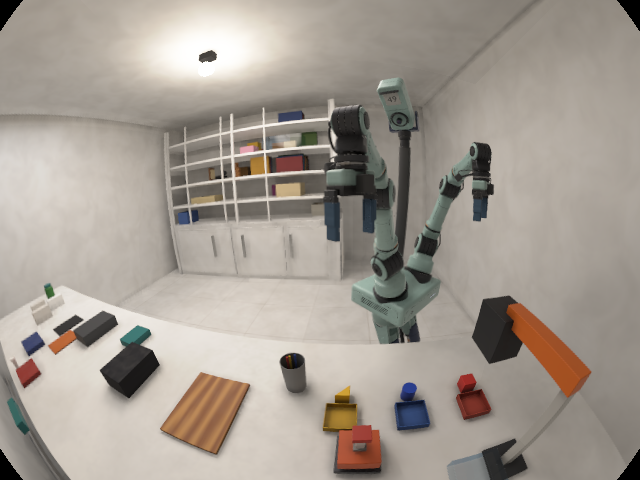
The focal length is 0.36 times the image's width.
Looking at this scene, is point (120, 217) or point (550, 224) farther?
point (120, 217)

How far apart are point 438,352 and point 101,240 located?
12.360 ft

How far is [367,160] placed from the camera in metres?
0.42

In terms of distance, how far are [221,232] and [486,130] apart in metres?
3.60

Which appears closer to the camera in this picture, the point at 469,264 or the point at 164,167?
the point at 469,264

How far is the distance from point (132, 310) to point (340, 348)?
3.05m

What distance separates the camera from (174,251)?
380.6 cm

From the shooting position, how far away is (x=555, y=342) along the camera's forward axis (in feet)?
0.79

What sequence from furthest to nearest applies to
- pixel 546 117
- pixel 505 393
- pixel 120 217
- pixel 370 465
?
1. pixel 120 217
2. pixel 546 117
3. pixel 505 393
4. pixel 370 465

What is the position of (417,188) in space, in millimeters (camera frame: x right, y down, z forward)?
(1646, -870, 3586)

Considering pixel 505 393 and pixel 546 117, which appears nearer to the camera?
pixel 505 393

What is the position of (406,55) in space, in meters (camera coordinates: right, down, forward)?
(0.858, -1.830, 1.654)

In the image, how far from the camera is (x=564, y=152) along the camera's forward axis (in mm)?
723

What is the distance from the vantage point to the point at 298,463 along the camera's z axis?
1.207 ft

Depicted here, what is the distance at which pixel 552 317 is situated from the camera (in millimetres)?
857

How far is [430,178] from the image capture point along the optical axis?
130.40 inches

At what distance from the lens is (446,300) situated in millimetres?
2428

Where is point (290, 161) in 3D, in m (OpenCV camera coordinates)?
(-0.403, -1.072, 3.004)

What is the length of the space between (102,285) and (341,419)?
347.2 centimetres

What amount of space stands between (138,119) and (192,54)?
198.2 centimetres

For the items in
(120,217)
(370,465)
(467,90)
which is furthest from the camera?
(120,217)

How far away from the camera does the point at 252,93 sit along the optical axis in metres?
2.60

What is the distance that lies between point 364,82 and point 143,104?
2926 millimetres
